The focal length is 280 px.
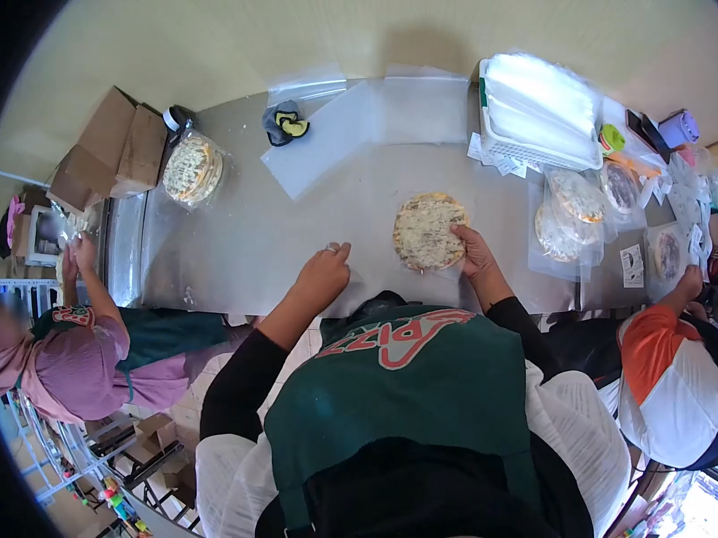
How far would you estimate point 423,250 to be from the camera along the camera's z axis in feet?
1.65

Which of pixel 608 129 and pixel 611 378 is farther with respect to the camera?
pixel 611 378

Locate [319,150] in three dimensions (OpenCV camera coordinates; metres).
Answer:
(-0.095, -0.270, 0.584)

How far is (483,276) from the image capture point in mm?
452

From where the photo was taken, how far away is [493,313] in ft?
1.37

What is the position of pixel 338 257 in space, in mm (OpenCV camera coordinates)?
(-31, -18, 425)

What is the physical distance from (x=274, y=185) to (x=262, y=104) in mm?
256

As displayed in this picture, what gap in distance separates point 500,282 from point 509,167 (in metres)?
0.29

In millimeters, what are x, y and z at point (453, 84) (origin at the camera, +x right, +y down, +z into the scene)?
(221, -467, 544)

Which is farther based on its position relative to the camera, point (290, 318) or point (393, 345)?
point (290, 318)

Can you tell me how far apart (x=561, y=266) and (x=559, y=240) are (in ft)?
0.20

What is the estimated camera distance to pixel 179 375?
64.9 centimetres

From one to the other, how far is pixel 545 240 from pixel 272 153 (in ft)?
2.16

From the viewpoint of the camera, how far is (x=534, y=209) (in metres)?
0.51

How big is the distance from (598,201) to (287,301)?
0.68m

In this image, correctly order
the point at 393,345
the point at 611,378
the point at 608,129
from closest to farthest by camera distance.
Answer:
the point at 393,345 → the point at 608,129 → the point at 611,378

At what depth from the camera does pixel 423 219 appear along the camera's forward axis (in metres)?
0.50

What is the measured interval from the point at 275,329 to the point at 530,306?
0.52 meters

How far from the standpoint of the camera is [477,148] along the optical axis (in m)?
0.55

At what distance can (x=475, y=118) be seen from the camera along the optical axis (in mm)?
541

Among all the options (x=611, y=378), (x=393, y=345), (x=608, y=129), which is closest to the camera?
(x=393, y=345)

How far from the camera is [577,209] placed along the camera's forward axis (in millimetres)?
443
